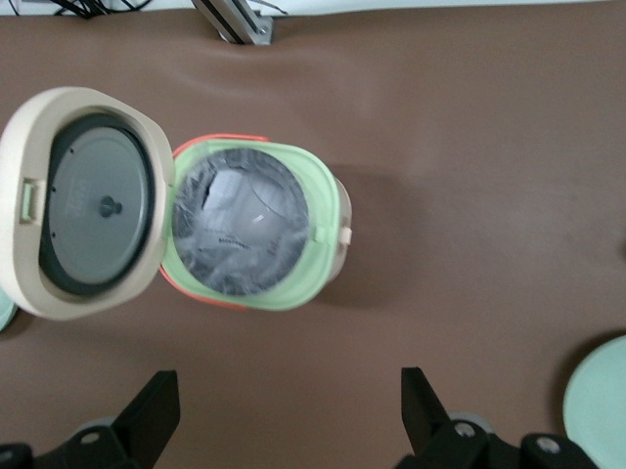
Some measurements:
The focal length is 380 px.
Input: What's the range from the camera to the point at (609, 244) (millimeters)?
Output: Around 447 mm.
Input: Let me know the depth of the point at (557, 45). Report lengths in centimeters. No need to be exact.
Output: 46 cm from the camera.
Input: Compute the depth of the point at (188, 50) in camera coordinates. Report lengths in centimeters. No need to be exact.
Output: About 56 cm from the camera.
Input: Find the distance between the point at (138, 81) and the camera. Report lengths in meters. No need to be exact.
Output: Estimated at 0.58 m.
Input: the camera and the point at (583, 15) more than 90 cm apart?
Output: no
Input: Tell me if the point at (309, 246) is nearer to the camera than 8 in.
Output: no
